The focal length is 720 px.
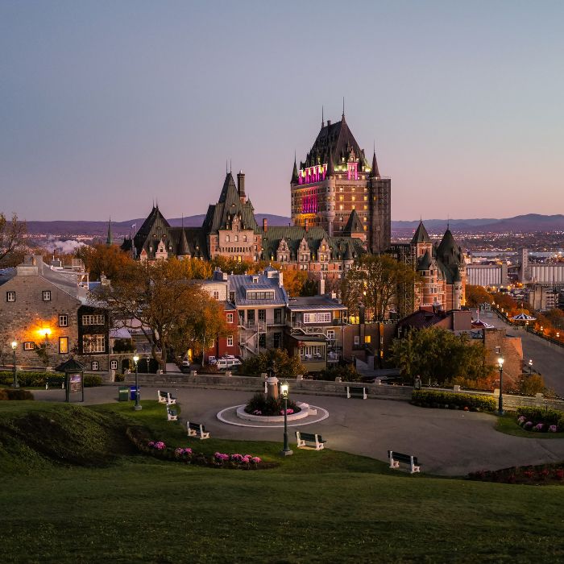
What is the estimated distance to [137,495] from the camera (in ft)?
58.3

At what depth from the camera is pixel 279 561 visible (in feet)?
42.0

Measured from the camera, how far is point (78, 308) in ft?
169

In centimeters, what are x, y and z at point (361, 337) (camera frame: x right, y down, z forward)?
(791, 558, 7225)

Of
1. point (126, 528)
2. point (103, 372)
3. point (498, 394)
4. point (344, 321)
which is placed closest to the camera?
point (126, 528)

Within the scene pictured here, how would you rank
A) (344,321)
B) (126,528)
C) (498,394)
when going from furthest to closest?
(344,321) > (498,394) > (126,528)

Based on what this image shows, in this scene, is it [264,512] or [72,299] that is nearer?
[264,512]

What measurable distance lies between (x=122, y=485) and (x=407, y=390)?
22.3 m

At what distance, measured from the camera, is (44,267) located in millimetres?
60125

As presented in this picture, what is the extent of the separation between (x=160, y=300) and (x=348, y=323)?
103ft

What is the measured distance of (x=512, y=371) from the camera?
5966cm

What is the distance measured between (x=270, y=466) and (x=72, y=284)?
35292 millimetres

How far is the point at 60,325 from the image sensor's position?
51.3m

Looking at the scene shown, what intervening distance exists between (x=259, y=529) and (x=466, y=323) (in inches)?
2048

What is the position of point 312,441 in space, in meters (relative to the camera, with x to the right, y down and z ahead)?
(1.21, 6.40, 28.97)

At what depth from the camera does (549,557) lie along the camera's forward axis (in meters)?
13.1

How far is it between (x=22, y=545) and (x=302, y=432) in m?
18.6

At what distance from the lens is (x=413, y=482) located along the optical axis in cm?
2073

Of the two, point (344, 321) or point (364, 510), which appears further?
point (344, 321)

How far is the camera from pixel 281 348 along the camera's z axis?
67.2 meters

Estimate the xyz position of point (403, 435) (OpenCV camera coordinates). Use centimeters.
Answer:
(514, 651, 3073)

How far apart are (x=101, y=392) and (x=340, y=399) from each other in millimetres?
13147
